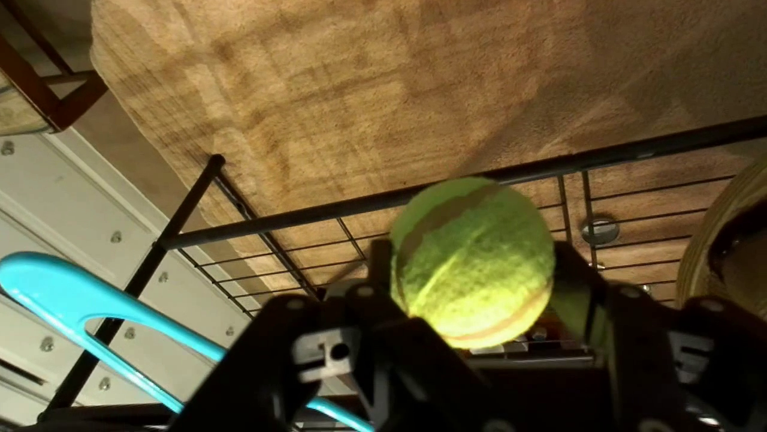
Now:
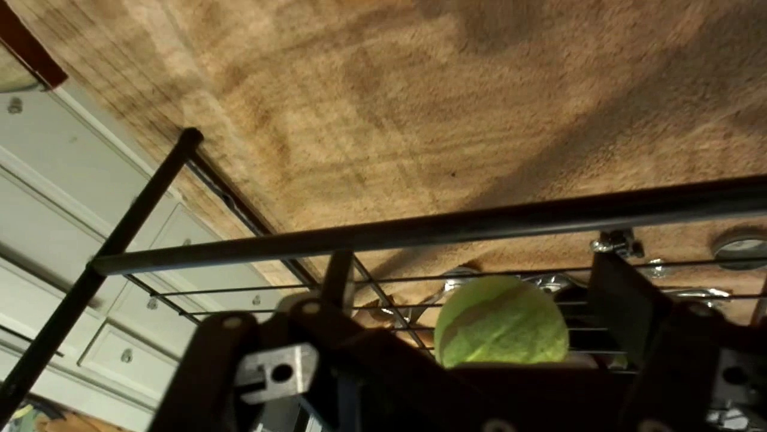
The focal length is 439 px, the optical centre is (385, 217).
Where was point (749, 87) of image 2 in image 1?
[568, 122]
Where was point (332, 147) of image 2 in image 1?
[320, 166]
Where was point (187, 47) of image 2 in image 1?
[226, 99]
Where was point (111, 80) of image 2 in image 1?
[163, 121]
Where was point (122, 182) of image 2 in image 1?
[104, 218]
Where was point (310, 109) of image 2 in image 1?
[306, 139]
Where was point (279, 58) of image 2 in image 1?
[287, 106]
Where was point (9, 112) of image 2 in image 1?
[2, 154]
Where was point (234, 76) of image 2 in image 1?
[256, 118]
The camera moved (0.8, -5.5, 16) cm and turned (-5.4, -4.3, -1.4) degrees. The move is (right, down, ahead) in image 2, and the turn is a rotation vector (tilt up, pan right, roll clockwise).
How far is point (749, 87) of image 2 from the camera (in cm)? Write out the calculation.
Same point in image 1: (568, 122)
Lens distortion: small
Corrected for the turn = (568, 122) rotated by (5.4, 4.3, 1.4) degrees = (616, 79)
Parallax in x = 616 - 749 = -133 px
Pixels from centre = 616 - 385 = 231 px
Depth = (focal length * move right - pixels from centre * move ahead) / parallax = (439 * 0.8 - 231 * 16) / (-133) = (351.2 - 3696) / (-133) = -3344.8 / (-133) = 25.1 cm
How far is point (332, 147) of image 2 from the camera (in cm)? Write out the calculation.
Same point in image 1: (320, 166)
Lens distortion: small
Corrected for the turn = (320, 166) rotated by (5.4, 4.3, 1.4) degrees = (354, 123)
Parallax in y = 123 - 147 = -24 px
Pixels from centre = 123 - 217 = -94 px
Depth = (focal length * move down - pixels from centre * move ahead) / parallax = (439 * (-5.5) - (-94) * 16) / (-24) = (-2414.5 - (-1504)) / (-24) = -910.5 / (-24) = 37.9 cm
